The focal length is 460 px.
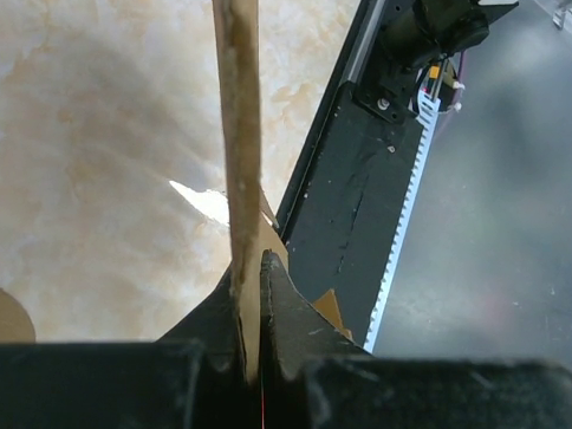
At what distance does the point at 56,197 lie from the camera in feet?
1.170

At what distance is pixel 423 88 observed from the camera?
1.891 feet

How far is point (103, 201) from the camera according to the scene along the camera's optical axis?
0.374 meters

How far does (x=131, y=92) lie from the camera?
1.316 feet

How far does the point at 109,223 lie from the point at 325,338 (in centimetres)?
33.0

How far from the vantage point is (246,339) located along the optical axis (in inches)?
3.22

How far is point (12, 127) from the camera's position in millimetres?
349

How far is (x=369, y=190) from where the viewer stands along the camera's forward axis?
504 mm

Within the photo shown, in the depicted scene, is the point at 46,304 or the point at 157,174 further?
the point at 157,174

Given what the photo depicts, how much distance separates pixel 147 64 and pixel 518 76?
20.86 inches

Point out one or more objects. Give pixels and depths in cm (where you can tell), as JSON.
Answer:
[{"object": "cardboard", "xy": [240, 98]}, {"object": "table", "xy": [200, 195], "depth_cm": 41.7}]

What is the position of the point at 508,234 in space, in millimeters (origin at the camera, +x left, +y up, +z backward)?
(-281, -25, -601)

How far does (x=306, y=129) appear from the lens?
0.486m

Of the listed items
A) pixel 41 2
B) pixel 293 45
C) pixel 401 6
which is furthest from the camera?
pixel 401 6

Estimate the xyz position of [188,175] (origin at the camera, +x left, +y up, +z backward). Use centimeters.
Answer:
(8.9, 3.5, -41.4)

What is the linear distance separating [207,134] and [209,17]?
0.405ft

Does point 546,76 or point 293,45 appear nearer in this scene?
point 293,45

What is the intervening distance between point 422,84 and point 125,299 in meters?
0.428
